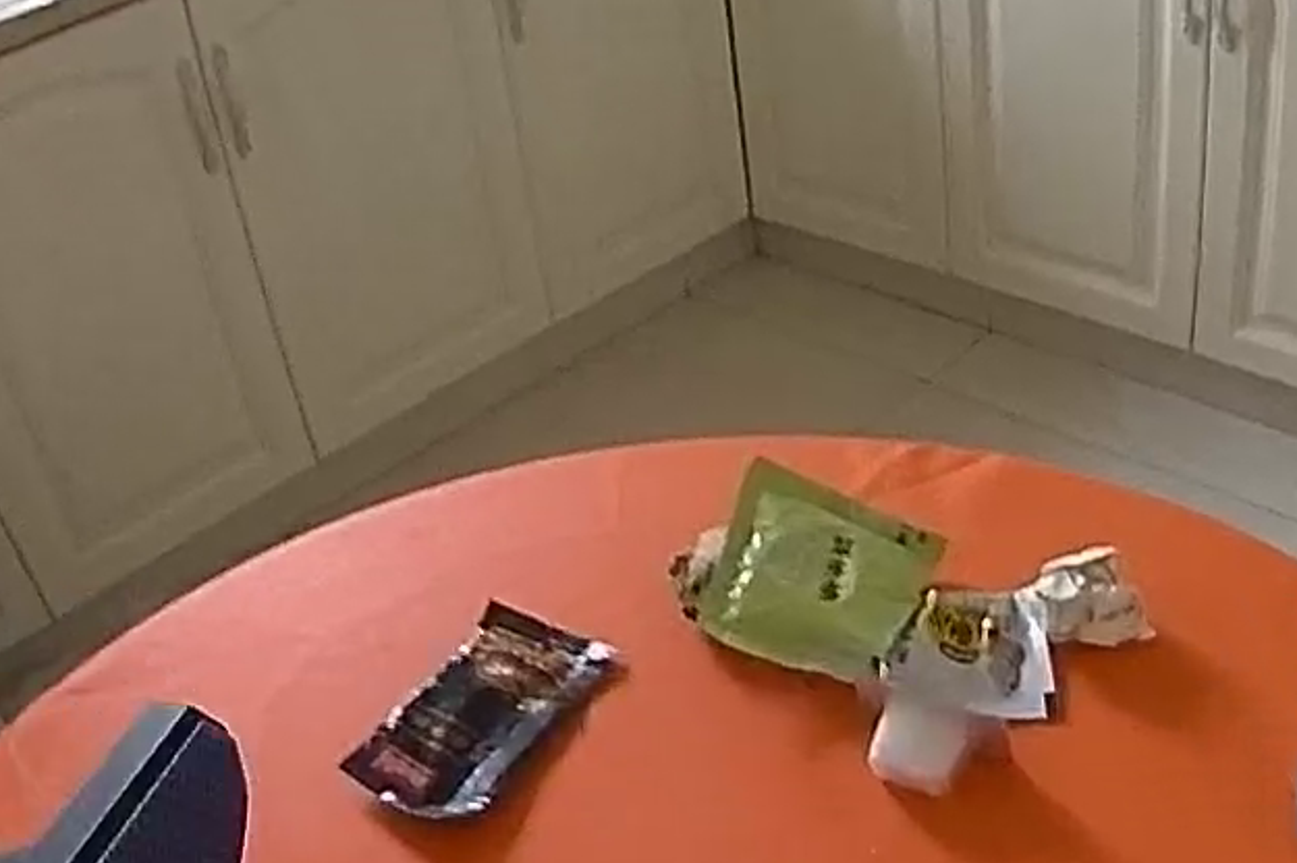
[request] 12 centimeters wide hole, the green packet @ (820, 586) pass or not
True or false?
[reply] True
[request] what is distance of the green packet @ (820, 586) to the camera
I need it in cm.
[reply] Approximately 44.8 centimeters
